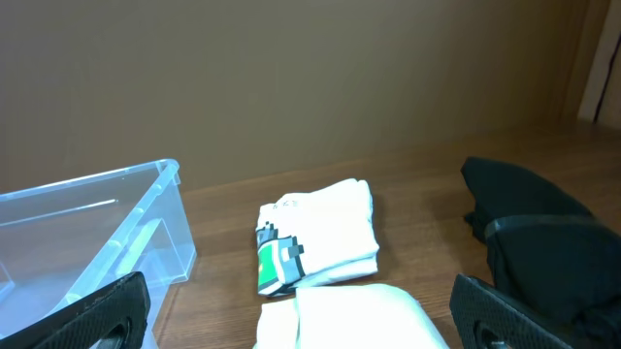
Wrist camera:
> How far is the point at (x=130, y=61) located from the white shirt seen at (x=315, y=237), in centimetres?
42.4
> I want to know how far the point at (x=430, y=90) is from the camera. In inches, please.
22.7
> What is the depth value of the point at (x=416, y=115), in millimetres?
598
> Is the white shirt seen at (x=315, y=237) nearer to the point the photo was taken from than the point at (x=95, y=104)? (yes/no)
Yes
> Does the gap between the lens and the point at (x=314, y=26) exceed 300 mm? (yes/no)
Yes
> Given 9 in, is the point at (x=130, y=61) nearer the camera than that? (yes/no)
No
